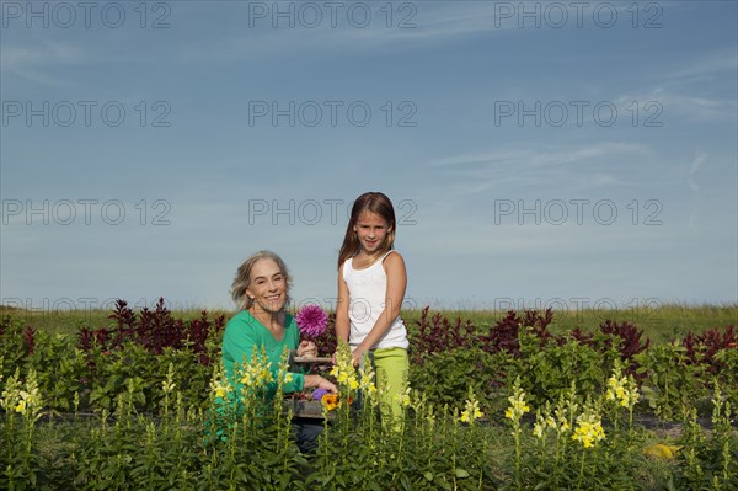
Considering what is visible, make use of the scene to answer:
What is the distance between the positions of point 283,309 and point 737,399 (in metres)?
6.07

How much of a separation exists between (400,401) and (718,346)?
21.1ft

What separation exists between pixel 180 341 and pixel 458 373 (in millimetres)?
3698

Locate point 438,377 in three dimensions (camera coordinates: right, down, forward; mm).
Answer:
(777, 1472, 8875)

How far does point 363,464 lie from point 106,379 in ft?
17.7

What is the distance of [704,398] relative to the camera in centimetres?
1017

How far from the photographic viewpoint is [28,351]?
33.8 ft

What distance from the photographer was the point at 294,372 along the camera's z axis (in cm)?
599

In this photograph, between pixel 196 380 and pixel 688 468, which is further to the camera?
pixel 196 380

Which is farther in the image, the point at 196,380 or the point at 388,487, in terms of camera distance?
the point at 196,380

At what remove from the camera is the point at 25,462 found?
5.14 m

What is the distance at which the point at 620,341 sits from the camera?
31.3 feet

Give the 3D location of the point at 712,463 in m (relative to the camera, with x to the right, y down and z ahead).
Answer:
(2.52, 1.59, 5.81)

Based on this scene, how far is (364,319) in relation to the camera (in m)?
6.39

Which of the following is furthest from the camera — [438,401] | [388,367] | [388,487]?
[438,401]

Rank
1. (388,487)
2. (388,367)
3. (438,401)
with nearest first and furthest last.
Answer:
(388,487) < (388,367) < (438,401)

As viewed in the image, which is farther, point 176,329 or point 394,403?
point 176,329

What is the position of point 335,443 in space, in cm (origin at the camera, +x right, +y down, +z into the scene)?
(-22, 128, 513)

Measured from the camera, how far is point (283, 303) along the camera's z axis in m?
5.83

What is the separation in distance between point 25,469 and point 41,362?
4.61 m

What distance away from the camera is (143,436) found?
554 cm

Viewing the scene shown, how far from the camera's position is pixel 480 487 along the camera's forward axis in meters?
5.34

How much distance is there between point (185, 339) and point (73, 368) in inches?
58.8
